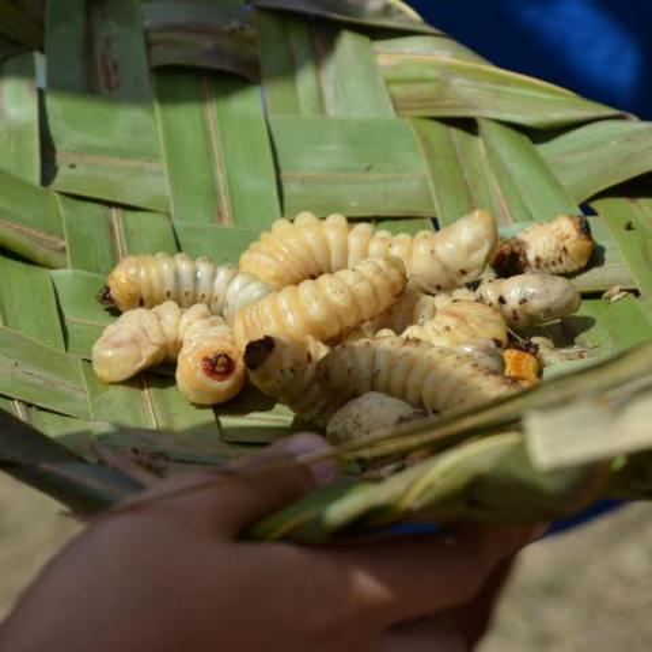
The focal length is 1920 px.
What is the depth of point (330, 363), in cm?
41.2
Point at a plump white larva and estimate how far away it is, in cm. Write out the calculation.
Position in the image: (363, 243)
Opposite edges: (241, 257), (493, 249)
Span in pixels = √((493 − 241)² + (257 − 249)²) = 252 px
Actual span ≈ 6.0 cm
Distance from the camera = focal length × actual span ÷ span in pixels = 1920 × 6.0 ÷ 252 = 45.7 cm
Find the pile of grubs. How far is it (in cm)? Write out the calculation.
Position in the image: (349, 317)
Opposite edges: (97, 341), (577, 300)
Span in pixels = √((577 − 97)² + (341 − 300)²) = 482 px
Actual span ≈ 10.9 cm
Distance from the camera = focal length × actual span ÷ span in pixels = 1920 × 10.9 ÷ 482 = 43.4 cm
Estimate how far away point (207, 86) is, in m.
0.525
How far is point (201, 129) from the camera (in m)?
0.514
